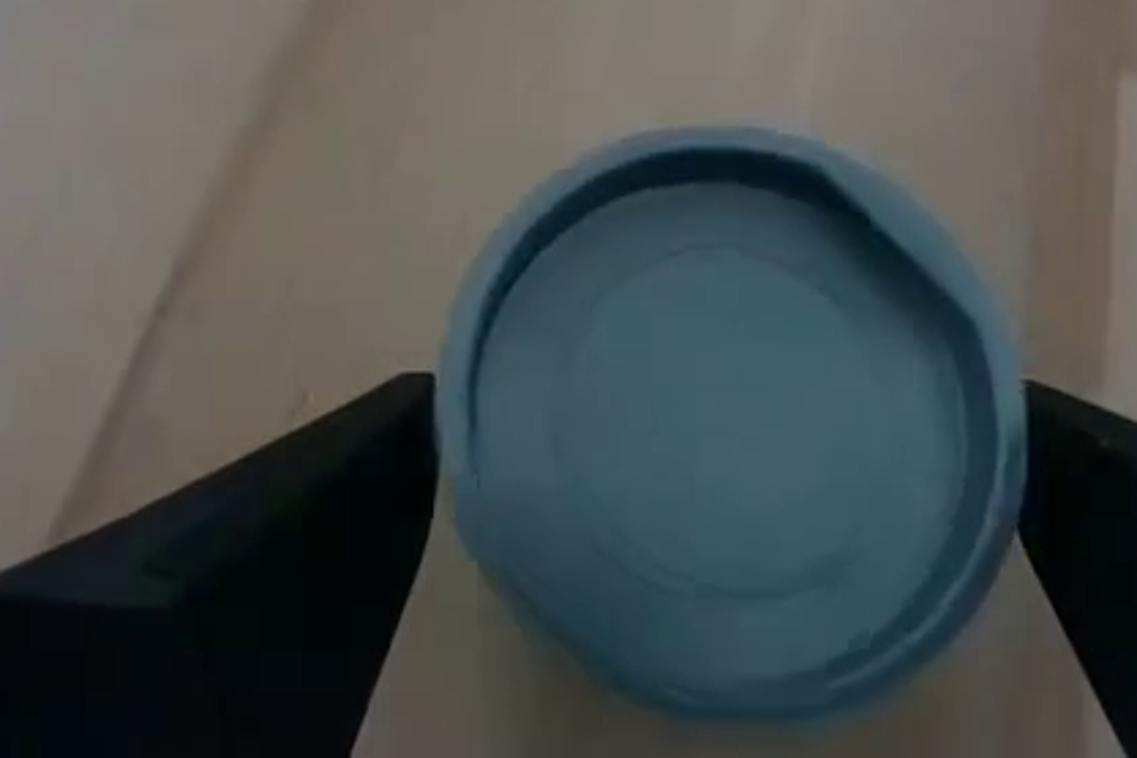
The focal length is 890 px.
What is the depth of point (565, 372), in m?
0.102
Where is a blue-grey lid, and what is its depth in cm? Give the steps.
Pixel: (734, 434)
Endpoints: (520, 207), (950, 637)
Size in the image = sqrt((950 - 520)^2 + (637 - 207)^2) = 608 px
Physical size ≈ 6.7 cm
Depth = focal length * physical size / size in the image = 890 * 6.7 / 608 = 9.8 cm
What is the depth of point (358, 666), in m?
0.084
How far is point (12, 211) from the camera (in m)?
0.127
